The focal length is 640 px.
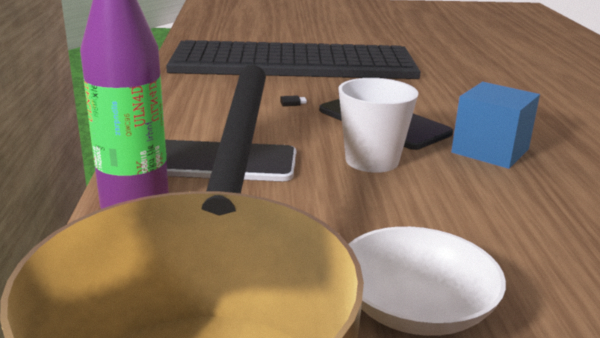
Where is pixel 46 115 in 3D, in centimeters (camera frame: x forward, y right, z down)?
(131.0, -51.8, -10.9)

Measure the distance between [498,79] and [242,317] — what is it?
0.639 metres

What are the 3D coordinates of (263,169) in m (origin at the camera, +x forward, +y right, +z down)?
(0.615, -0.035, 0.000)

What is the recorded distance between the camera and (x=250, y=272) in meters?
0.405

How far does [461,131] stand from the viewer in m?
0.669

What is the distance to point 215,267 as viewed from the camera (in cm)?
40.7

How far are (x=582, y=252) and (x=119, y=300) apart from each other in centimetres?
36.0

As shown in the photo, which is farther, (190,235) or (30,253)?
(190,235)

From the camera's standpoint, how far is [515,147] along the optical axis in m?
0.651

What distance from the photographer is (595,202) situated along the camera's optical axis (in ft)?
1.942

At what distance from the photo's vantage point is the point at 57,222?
1382mm

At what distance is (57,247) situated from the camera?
1.124 feet

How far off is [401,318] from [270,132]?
371 millimetres

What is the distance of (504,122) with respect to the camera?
63.7 cm

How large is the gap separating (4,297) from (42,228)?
3.508ft

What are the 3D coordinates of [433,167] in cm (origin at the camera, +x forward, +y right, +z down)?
(64.9, 13.6, -0.1)

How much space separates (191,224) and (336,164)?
0.280 m

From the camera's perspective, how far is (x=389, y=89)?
2.158 feet

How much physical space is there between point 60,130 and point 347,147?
0.956m
